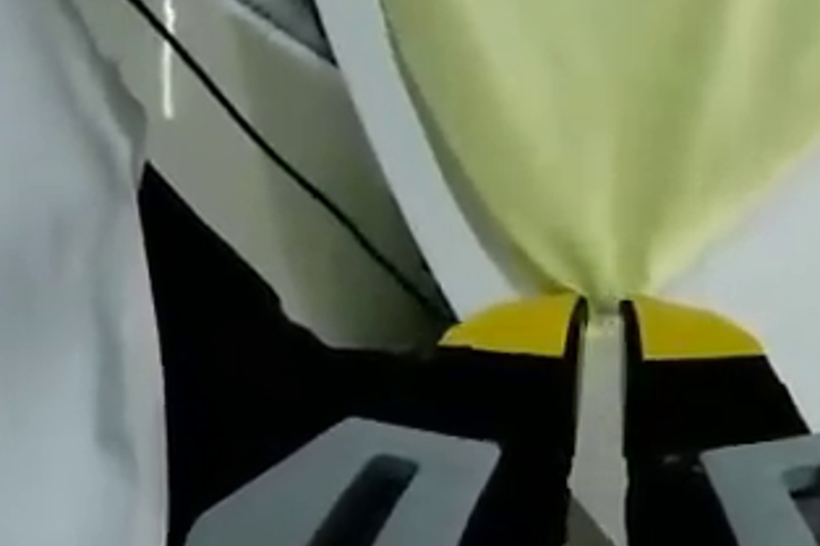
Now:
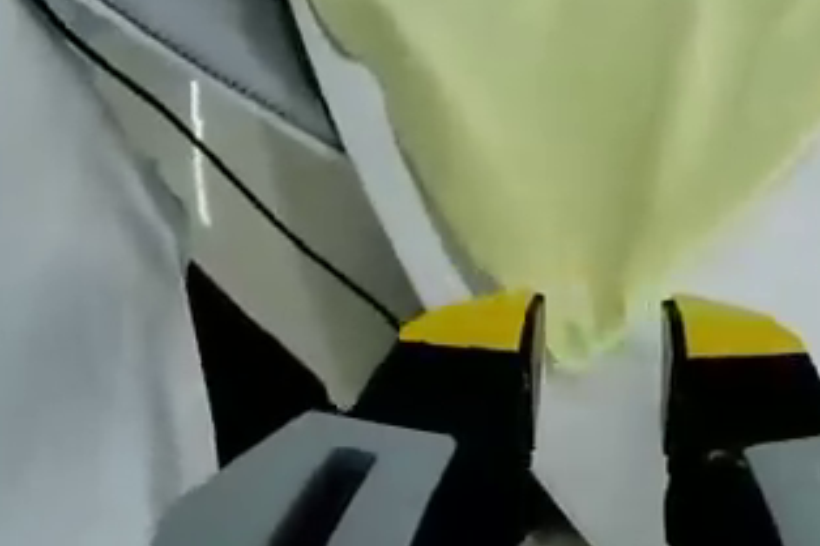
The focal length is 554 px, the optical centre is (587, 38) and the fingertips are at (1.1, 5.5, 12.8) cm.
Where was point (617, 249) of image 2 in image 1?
[647, 206]
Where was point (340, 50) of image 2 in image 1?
out of view
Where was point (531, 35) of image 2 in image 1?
out of view
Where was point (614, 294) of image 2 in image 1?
[644, 254]
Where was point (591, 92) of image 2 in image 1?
[620, 24]
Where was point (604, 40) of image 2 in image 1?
out of view
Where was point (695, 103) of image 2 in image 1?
[735, 50]
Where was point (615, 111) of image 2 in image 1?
[646, 47]
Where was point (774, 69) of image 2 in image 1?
[815, 24]
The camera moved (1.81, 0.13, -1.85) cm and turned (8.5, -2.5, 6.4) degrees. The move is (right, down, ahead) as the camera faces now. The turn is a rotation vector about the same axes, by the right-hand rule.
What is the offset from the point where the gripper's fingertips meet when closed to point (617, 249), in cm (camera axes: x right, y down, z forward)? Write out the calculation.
Match in image 1: (647, 206)
Lens distortion: small
With the camera's turn undone = (647, 206) rotated by (-8.5, 2.5, -6.4) degrees = (700, 292)
Disparity in x = 700 − 617 = 83 px
Pixels from centre = 700 − 587 = 113 px
Depth = (focal length × move right − pixels from centre × move ahead) / disparity = (554 × 1.81 − 113 × (-1.85)) / 83 = (1002.74 − (-209.05)) / 83 = 1211.79 / 83 = 14.6 cm
Right of the camera ≈ 0.8 cm
Down from the camera ≈ 5.9 cm
Offset = (right, down, depth) − fingertips = (0.8, 5.9, 14.6) − (1.1, 5.5, 12.8) = (-0.3, 0.4, 1.8) cm
Between the fingers? no
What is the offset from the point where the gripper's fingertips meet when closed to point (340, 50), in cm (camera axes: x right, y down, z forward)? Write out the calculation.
Match in image 1: out of view, so can't triangulate
Estimated depth ≈ 26.4 cm
Right of the camera ≈ -12.7 cm
Down from the camera ≈ 0.6 cm
Offset = (right, down, depth) − fingertips = (-12.7, 0.6, 26.4) − (1.1, 5.5, 12.8) = (-13.8, -4.9, 13.6) cm
Between the fingers? no
